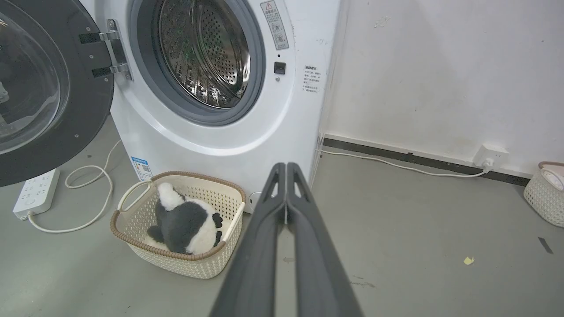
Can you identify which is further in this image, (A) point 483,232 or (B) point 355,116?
(B) point 355,116

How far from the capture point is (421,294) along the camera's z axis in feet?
1.754

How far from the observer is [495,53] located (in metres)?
0.687

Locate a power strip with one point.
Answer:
(35, 191)

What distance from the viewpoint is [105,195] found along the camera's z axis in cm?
75.0

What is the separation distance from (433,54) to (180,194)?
0.953 meters

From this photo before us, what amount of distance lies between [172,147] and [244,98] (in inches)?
11.43

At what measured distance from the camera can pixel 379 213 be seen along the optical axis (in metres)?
0.746

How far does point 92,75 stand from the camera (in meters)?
0.475

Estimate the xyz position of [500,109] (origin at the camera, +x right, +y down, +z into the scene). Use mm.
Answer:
(817, -168, 767)

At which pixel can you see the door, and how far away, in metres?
(83, 114), 0.488 metres

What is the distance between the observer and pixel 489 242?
25.87 inches

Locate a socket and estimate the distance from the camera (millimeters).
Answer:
(491, 154), 828 millimeters

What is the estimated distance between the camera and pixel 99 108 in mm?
511

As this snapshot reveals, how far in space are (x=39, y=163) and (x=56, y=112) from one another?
14.3 cm

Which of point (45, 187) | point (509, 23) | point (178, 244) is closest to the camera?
point (178, 244)

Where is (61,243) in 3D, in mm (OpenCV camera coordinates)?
(-637, 259, 596)

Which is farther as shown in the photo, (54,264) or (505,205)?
(505,205)

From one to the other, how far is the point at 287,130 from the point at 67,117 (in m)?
0.493

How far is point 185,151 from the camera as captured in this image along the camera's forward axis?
0.607 meters
